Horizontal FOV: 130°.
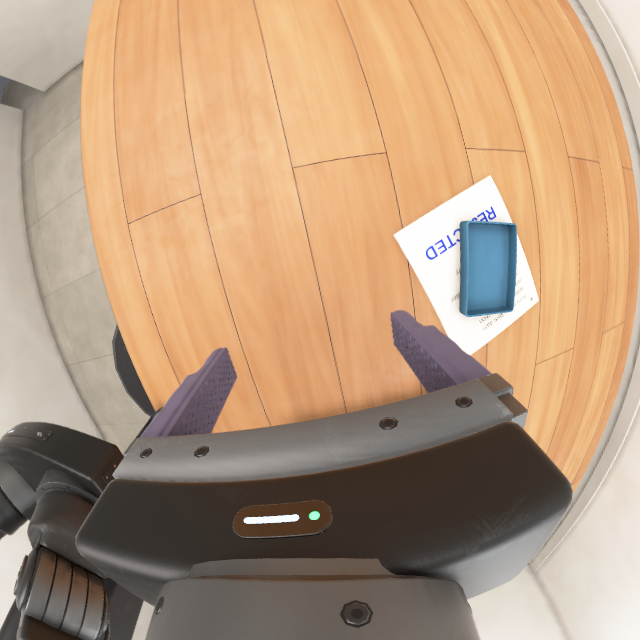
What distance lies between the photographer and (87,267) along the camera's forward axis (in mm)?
1016

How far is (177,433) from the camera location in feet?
0.330

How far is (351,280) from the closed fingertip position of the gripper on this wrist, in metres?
0.187

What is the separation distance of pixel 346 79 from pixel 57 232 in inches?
60.72

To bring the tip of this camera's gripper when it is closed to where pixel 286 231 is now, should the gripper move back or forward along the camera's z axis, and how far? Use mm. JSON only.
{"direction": "forward", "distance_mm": 147}

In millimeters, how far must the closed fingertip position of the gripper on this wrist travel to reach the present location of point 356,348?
205

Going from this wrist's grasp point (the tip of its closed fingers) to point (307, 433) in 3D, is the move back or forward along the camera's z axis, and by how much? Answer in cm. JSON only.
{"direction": "back", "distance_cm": 11.7}

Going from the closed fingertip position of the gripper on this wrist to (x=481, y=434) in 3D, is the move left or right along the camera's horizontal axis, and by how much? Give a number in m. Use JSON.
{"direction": "right", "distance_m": 0.042}

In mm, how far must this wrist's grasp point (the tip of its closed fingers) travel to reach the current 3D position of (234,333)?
212

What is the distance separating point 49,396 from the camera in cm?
98.0

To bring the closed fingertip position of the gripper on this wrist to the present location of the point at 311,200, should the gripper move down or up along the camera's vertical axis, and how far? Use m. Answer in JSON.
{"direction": "up", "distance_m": 0.163}

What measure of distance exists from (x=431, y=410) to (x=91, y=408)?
190.9 cm

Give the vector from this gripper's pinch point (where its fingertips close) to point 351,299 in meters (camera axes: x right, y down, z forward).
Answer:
(0.047, -0.044, 0.175)

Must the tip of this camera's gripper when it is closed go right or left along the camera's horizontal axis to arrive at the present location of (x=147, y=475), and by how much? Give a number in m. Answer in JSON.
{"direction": "left", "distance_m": 0.040}

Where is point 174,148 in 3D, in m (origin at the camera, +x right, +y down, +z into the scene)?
(-0.192, -0.226, 0.289)

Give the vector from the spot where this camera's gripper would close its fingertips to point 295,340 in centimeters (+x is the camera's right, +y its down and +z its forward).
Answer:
(-2.6, 1.0, 18.9)

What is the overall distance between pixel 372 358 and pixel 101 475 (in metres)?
0.422

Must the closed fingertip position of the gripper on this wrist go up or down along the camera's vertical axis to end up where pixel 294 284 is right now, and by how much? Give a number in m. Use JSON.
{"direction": "up", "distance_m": 0.062}

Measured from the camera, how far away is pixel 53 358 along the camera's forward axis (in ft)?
3.519

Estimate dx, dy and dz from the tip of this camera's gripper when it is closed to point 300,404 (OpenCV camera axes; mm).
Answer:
(-23, 108, 219)
